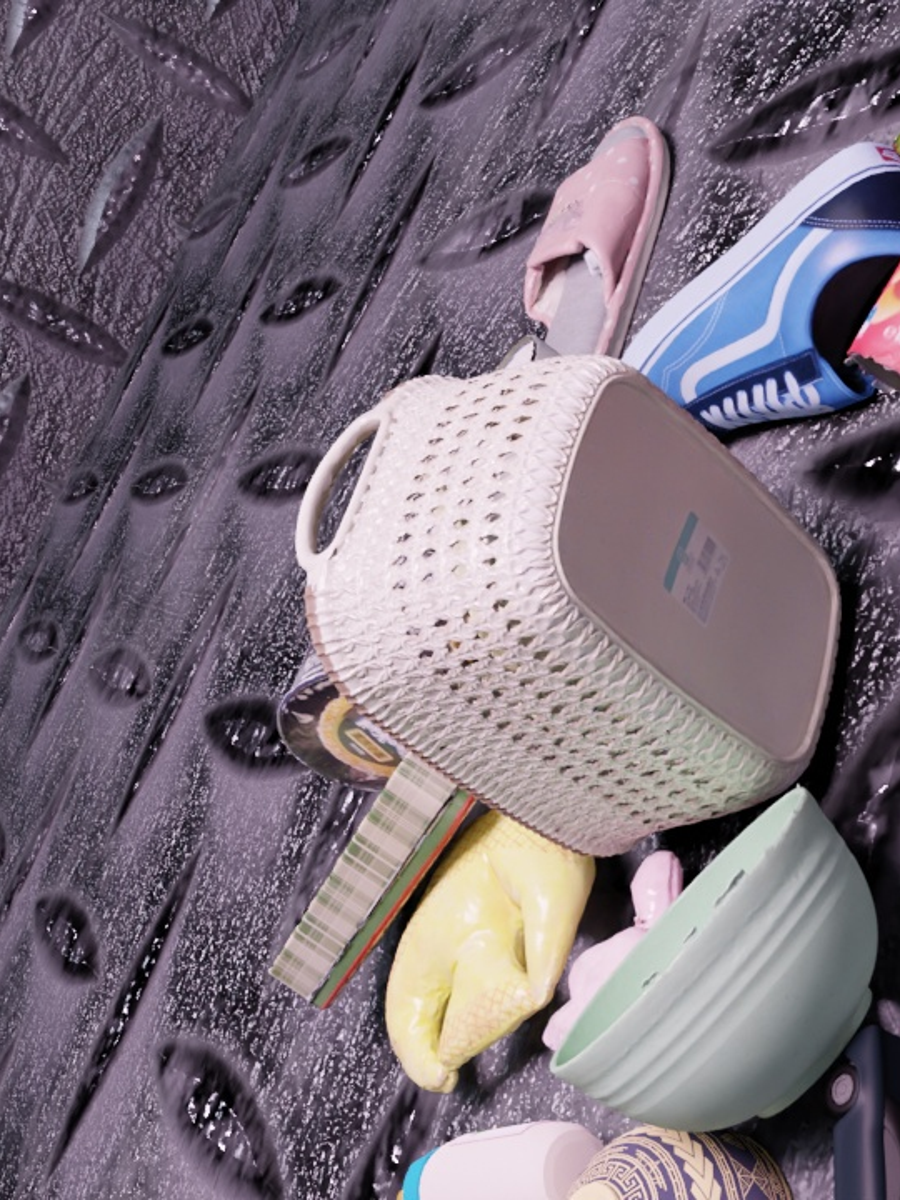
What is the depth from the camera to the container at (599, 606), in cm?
70.4
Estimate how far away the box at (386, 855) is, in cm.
87.0
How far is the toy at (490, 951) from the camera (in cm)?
81.4
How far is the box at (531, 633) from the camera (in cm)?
87.0
